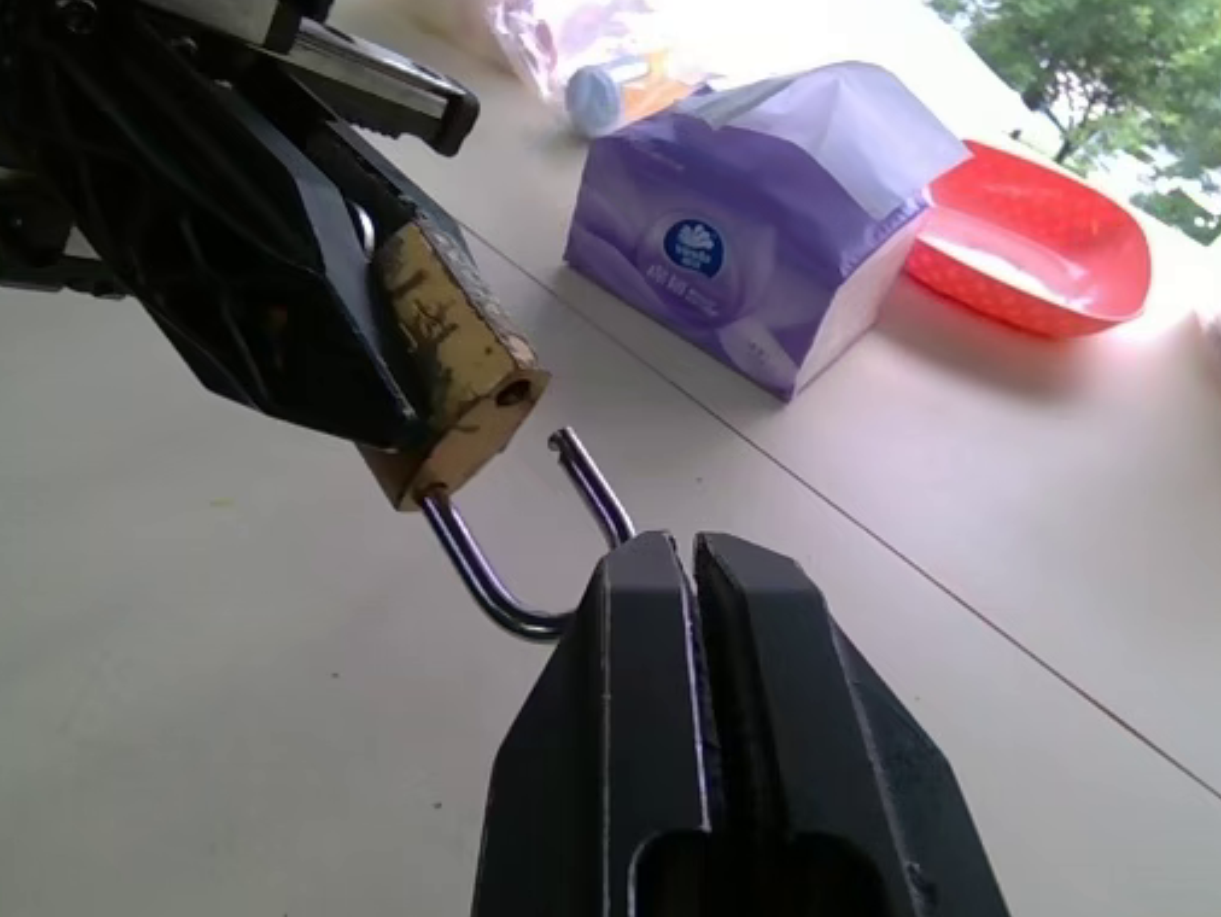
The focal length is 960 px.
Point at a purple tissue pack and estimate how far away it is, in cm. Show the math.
Pixel: (749, 215)
Opposite edges: (674, 326), (835, 65)
Apparent size = sqrt((835 - 674)^2 + (326 - 65)^2) = 307 px
True size: about 12.6 cm
Depth = focal length * true size / apparent size = 960 * 12.6 / 307 = 39.4 cm
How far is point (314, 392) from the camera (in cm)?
11.6
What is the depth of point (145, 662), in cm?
26.2
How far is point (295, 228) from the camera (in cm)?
11.2
